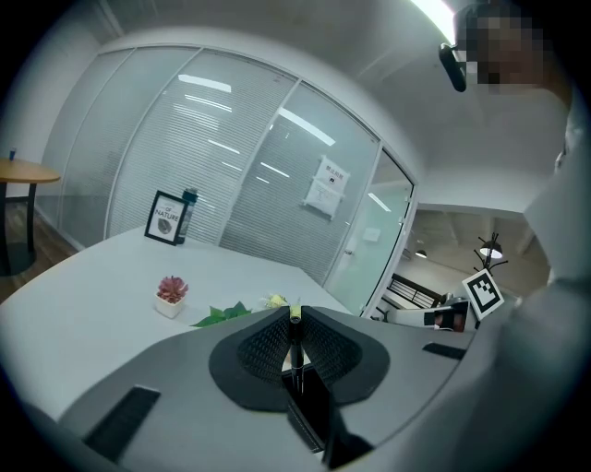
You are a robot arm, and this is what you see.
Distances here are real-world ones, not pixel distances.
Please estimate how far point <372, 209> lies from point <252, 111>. ~186.1 cm
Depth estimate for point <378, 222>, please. That's 184.1 cm.
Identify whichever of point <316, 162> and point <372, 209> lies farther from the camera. Farther: point <372, 209>
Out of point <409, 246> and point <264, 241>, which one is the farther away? It would be point <409, 246>.
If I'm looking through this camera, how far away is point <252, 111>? Looks like 88.1 cm.
